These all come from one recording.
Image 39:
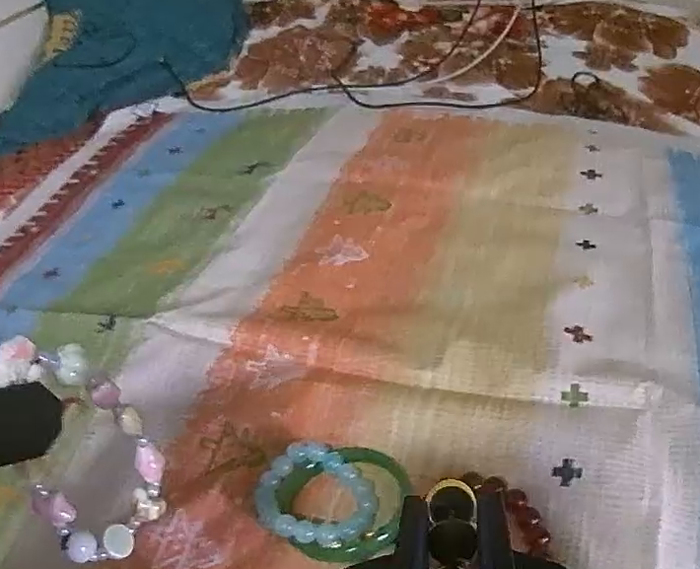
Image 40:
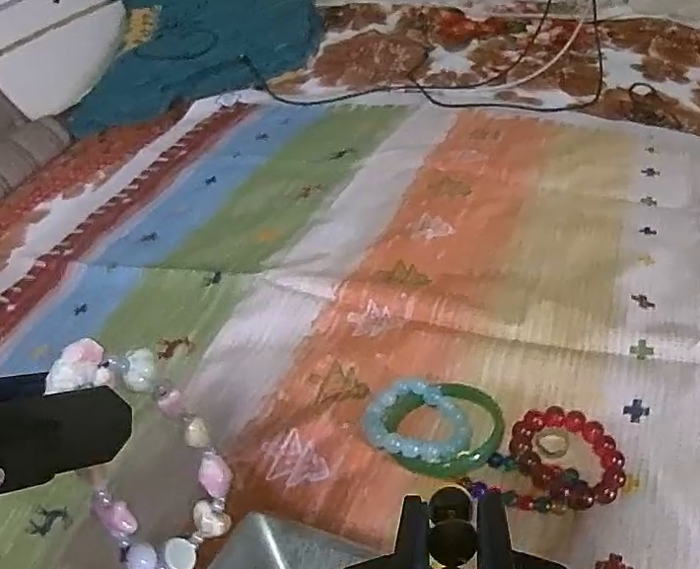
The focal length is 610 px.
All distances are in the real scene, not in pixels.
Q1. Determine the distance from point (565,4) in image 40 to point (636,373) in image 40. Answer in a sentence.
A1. The distance from point (565,4) in image 40 to point (636,373) in image 40 is 83 cm.

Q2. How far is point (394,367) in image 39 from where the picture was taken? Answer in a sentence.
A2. Point (394,367) in image 39 appears at a camera distance of 38 cm.

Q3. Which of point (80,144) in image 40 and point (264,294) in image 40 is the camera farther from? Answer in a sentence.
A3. Of point (80,144) in image 40 and point (264,294) in image 40, the one farther from the camera is point (80,144) in image 40.

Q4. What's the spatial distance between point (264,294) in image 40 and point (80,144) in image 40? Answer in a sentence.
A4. The Euclidean distance from point (264,294) in image 40 to point (80,144) in image 40 measures 57 cm.

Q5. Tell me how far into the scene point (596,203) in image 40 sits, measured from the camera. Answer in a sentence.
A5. Looking through the camera, point (596,203) in image 40 is about 54 cm away.

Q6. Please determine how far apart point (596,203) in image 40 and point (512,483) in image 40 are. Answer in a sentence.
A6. Between point (596,203) in image 40 and point (512,483) in image 40, the distance is 33 cm.

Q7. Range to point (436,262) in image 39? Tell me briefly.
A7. The depth of point (436,262) in image 39 is 46 cm.

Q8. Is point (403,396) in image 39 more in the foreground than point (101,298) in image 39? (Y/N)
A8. Y

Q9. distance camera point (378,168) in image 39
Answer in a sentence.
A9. Seen from the camera, point (378,168) in image 39 lies at a depth of 59 cm.

